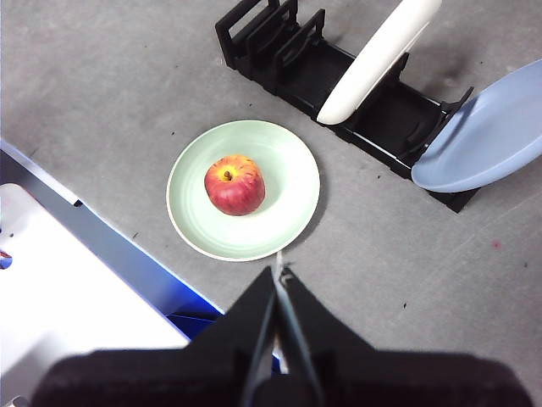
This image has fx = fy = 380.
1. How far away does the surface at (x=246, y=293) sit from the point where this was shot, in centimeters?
~10.6 cm
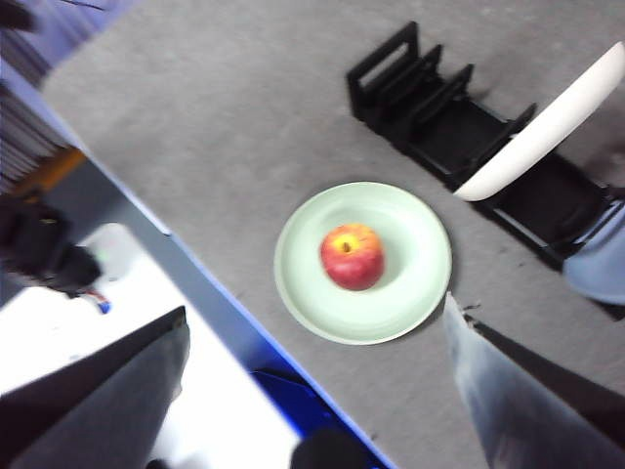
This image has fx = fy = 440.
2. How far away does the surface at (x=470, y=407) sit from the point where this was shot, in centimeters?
~11.7 cm
